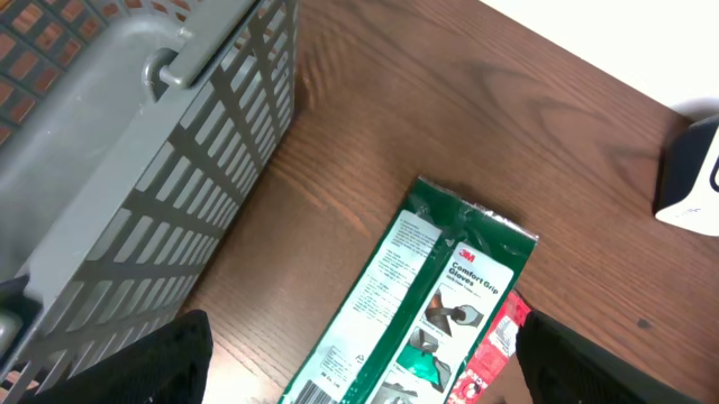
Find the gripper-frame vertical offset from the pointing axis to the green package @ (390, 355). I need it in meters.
0.215 meters down
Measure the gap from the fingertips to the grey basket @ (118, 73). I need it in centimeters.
44.9 centimeters
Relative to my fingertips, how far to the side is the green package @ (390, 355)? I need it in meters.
0.028 meters right
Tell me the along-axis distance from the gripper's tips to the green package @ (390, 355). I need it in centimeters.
17.9 centimeters
